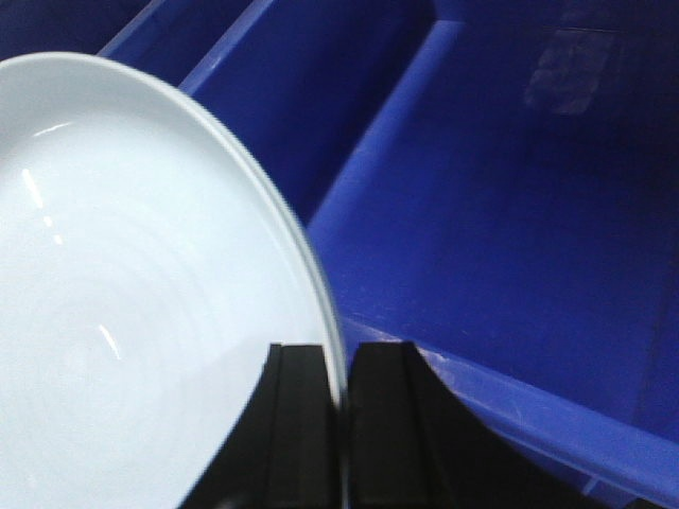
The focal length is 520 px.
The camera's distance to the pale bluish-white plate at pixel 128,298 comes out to 6 inches.
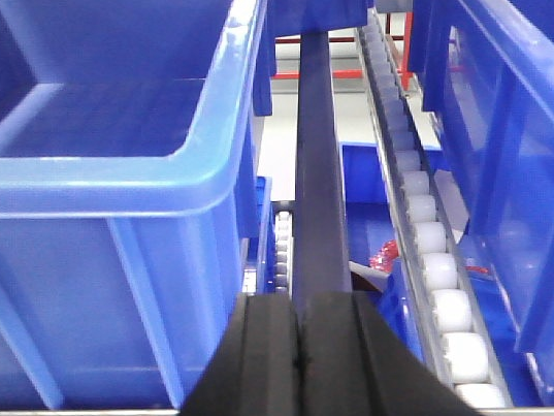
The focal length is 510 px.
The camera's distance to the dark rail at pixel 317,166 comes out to 17 inches.
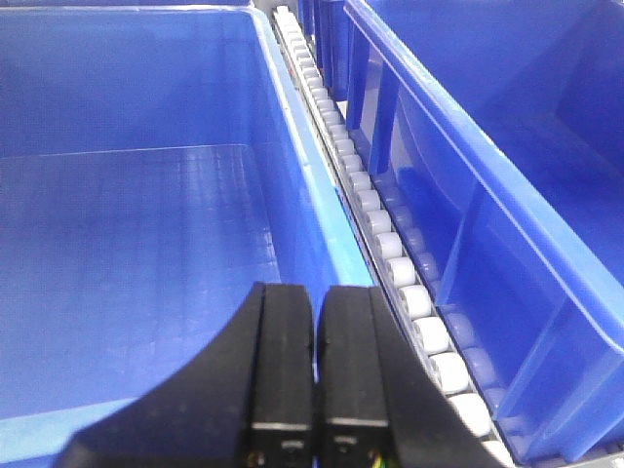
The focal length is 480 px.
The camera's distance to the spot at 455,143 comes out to 13 inches.
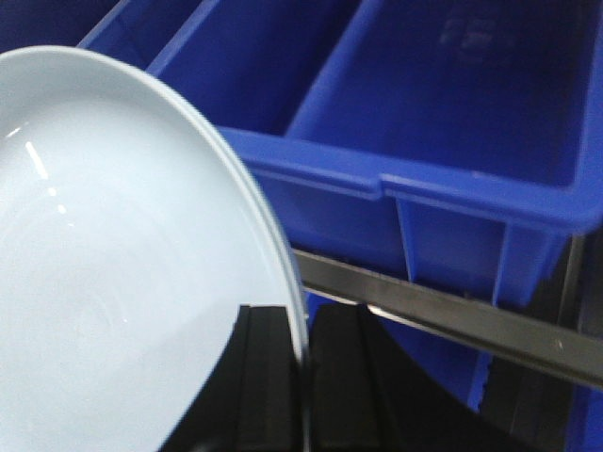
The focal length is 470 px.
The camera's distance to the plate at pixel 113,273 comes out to 6 inches.
